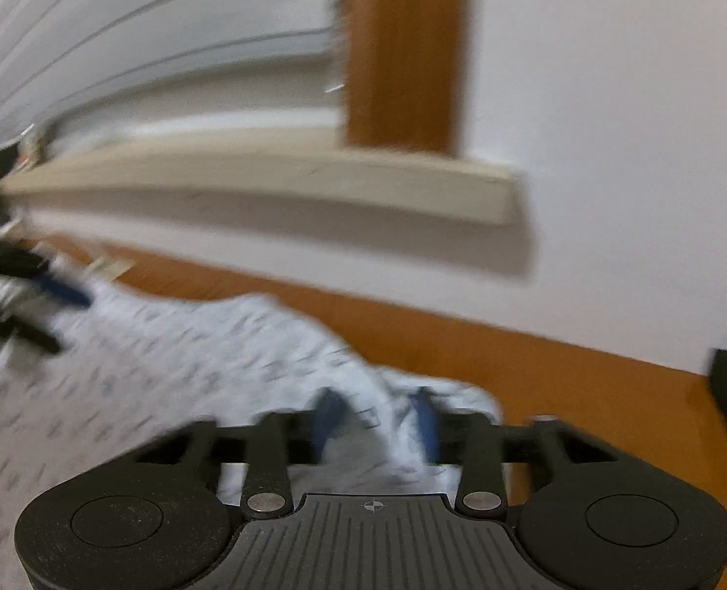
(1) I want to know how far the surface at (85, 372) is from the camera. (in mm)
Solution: The camera is 188 millimetres from the surface at (85, 372).
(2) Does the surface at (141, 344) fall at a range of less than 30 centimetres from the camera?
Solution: yes
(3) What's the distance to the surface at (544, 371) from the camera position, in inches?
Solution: The surface at (544, 371) sits about 8.5 inches away.
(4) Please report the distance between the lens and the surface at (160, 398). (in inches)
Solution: The depth is 6.9 inches.
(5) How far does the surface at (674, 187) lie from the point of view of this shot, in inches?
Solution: It's about 6.3 inches away.
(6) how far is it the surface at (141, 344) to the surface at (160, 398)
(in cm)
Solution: Looks like 5.6 centimetres.
